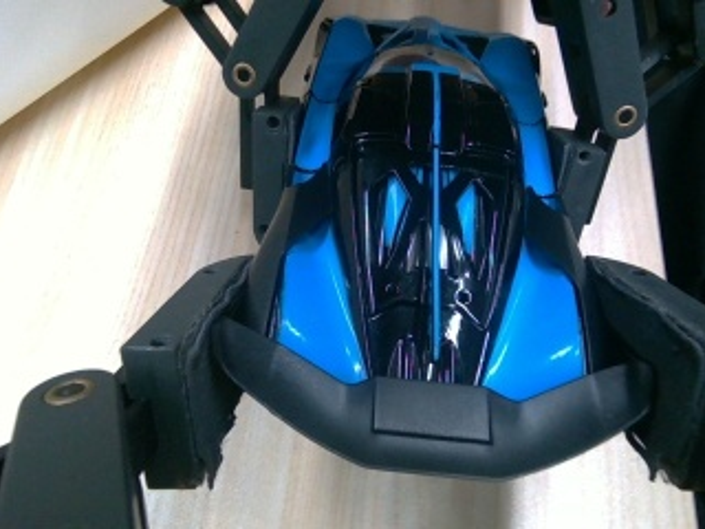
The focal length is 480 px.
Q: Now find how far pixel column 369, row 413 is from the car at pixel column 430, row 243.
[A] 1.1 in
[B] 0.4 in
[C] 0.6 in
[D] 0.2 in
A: A
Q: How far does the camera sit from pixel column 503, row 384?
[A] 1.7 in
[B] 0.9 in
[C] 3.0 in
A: C
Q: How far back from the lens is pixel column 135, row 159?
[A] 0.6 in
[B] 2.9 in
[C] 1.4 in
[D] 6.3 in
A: D
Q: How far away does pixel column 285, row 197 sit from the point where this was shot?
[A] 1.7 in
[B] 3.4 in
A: B
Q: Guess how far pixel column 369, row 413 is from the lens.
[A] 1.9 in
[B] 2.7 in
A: B
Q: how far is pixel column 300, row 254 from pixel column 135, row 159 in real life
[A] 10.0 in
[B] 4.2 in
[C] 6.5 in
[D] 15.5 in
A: B
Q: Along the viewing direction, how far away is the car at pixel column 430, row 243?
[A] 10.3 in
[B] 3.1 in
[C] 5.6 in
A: B
